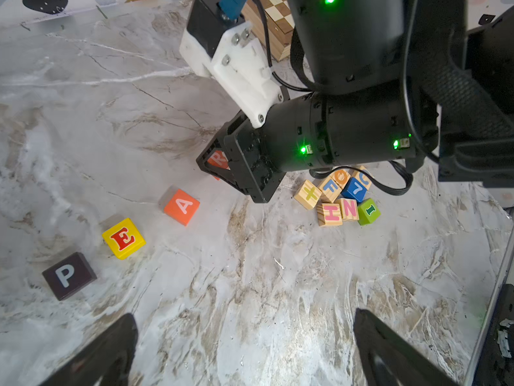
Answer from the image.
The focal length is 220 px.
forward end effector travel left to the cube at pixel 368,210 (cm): 22
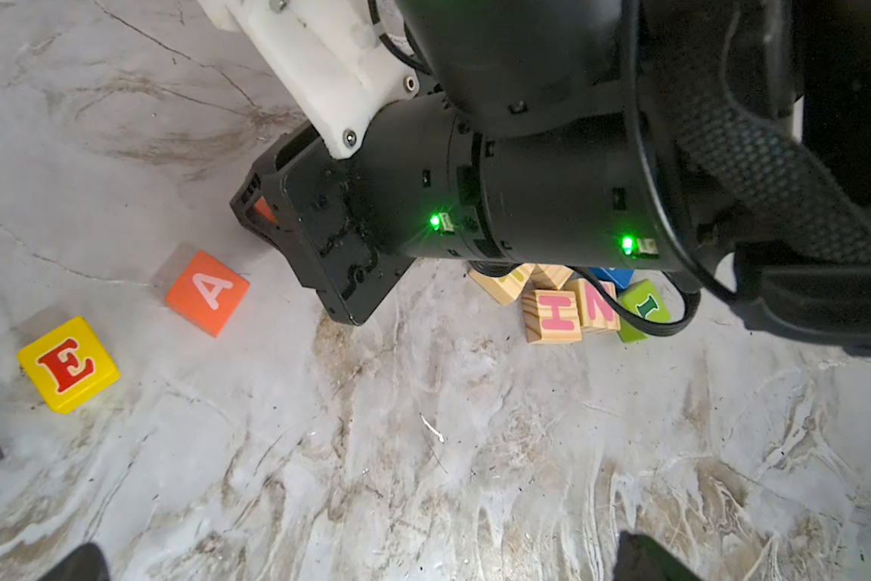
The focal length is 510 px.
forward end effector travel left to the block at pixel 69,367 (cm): 11
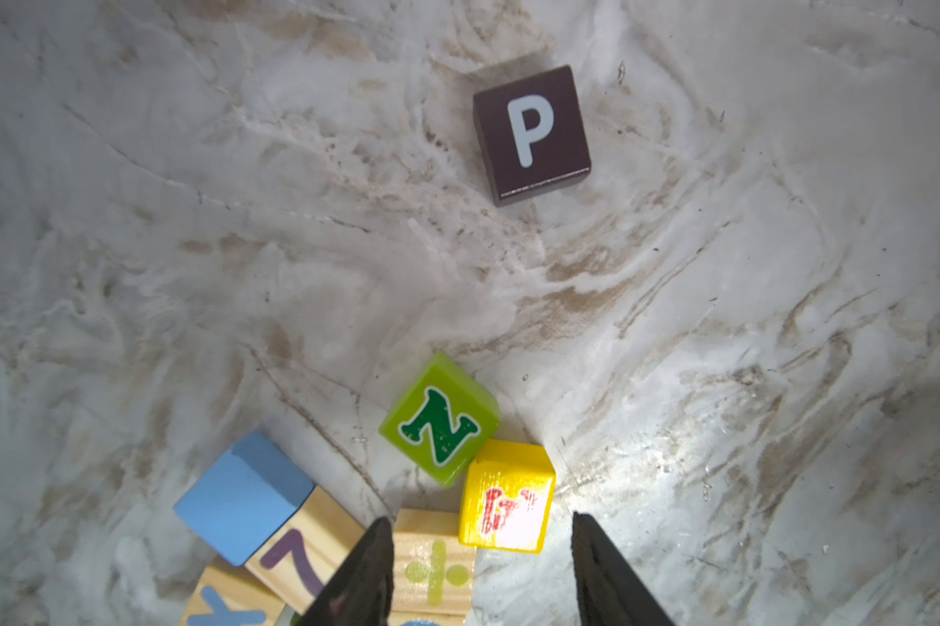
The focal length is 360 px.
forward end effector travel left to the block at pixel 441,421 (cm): 3
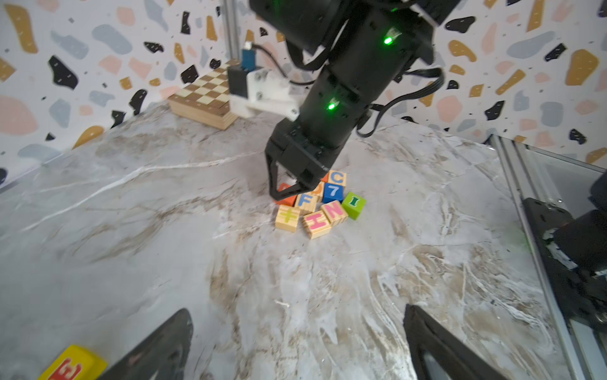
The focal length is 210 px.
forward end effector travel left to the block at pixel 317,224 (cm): 18
